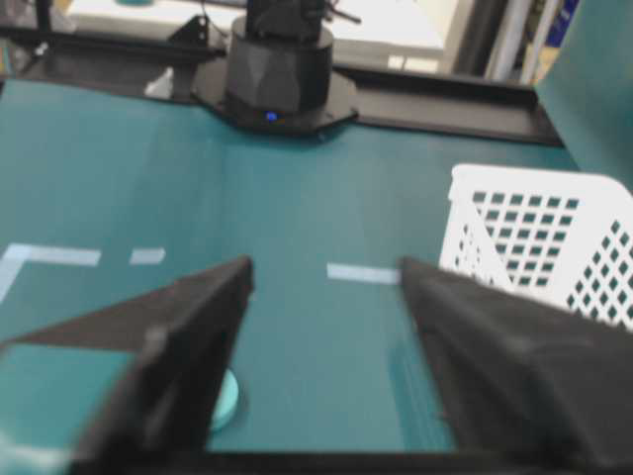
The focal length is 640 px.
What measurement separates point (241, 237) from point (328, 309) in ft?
0.37

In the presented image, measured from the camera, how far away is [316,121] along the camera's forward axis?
754 millimetres

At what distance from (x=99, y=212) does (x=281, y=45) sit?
0.29 m

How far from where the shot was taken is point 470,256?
1.481ft

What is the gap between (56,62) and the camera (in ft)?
2.73

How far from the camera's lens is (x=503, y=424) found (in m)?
0.12

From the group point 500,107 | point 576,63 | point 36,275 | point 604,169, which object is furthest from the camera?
point 500,107

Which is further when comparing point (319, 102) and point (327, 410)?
point (319, 102)

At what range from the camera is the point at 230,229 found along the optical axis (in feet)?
1.95

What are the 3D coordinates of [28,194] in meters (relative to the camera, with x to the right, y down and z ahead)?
(-0.263, -0.048, 0.592)

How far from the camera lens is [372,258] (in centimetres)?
58.7

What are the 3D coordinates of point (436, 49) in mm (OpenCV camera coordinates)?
(241, -384, 1254)

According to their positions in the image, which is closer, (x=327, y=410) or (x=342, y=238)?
(x=327, y=410)

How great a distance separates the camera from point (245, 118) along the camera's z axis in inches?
28.83

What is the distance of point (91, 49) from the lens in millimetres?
877

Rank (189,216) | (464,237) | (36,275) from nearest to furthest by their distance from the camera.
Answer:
(464,237)
(36,275)
(189,216)

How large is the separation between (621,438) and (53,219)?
562 mm

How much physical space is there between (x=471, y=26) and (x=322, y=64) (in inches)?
90.62

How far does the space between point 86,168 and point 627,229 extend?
0.49 meters

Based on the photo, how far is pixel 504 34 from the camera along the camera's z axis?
2822 mm

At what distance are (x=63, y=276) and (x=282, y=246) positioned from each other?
186mm

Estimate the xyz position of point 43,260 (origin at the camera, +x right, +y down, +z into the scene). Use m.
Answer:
(-0.220, 0.011, 0.524)
